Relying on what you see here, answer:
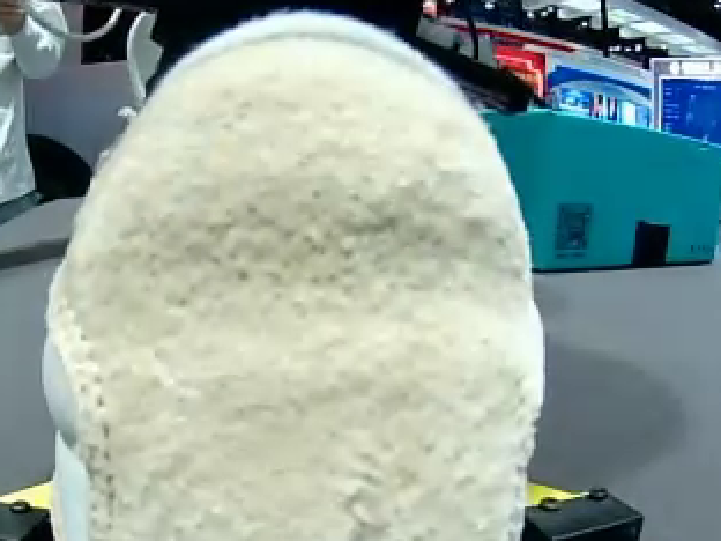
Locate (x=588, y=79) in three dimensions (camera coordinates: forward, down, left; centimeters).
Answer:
(562.6, -249.1, -305.9)

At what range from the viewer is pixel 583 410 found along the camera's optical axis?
8.04 inches

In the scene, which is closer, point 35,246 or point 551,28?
point 35,246

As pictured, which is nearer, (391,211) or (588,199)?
(391,211)

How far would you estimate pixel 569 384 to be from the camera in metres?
0.23

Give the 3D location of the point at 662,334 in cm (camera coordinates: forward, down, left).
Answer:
(28.8, 3.9, -20.9)

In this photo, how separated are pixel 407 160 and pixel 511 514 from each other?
47 mm

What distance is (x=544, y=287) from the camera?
0.38 meters

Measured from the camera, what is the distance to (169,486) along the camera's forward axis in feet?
0.16

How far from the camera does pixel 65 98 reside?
6.881 feet

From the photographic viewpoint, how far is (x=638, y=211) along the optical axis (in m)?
0.43

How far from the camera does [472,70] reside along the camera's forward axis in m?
0.11

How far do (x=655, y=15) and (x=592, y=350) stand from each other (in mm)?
8091

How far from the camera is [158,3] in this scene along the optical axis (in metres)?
0.09

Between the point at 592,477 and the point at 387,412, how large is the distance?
149mm

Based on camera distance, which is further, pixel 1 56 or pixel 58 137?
pixel 58 137

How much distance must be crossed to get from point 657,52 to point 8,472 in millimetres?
8409

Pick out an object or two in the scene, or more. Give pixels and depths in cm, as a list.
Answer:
- shoe (299,345): 5.3 cm
